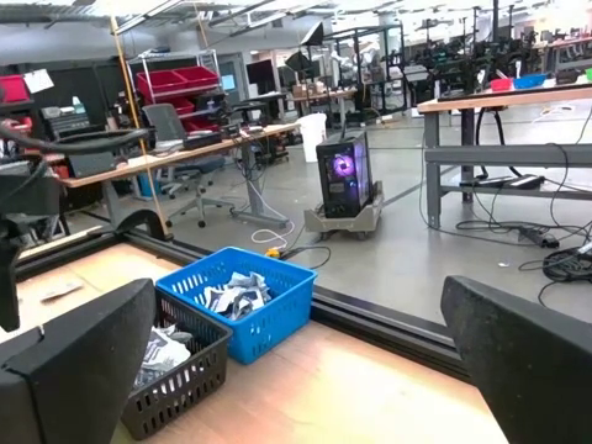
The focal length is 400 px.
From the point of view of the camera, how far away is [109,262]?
70.0 cm

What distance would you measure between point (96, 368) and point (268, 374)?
311mm

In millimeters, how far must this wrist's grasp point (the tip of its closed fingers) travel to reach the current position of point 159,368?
283

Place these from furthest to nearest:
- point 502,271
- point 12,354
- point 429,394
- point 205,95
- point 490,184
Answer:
point 205,95, point 490,184, point 502,271, point 429,394, point 12,354

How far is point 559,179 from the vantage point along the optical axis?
2.425 meters

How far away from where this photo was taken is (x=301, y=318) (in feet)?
1.381

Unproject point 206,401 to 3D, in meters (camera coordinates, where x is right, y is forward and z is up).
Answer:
(-0.078, 0.338, -0.155)

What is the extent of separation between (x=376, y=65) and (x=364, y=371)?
13.909 ft

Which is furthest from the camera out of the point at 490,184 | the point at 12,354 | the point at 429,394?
the point at 490,184

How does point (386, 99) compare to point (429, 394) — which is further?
point (386, 99)

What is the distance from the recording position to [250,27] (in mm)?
3940

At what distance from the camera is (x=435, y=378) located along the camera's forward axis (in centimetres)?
34.1

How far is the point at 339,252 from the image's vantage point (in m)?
2.303

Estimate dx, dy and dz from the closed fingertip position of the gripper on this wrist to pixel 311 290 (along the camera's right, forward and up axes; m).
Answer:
(0.015, 0.314, -0.053)

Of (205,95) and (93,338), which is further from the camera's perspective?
(205,95)

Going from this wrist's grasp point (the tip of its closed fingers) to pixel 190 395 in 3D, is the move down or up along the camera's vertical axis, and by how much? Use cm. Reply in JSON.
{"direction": "down", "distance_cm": 12.7}

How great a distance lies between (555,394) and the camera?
7.5 centimetres

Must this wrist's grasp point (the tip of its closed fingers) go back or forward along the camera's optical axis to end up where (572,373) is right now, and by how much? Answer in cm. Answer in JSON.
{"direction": "back", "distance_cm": 3.8}

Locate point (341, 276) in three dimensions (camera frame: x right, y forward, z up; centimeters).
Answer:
(21.9, 203.8, -27.6)

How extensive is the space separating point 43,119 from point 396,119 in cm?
340.5

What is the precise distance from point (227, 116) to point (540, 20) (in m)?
2.913

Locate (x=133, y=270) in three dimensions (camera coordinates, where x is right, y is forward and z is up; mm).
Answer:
(-274, 648, -82)

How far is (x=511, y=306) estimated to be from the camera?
0.286 ft

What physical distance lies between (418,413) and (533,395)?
25.9 centimetres

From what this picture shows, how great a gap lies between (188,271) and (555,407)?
44.1 centimetres

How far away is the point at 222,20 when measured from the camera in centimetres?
391.5

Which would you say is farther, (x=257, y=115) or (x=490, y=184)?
(x=257, y=115)
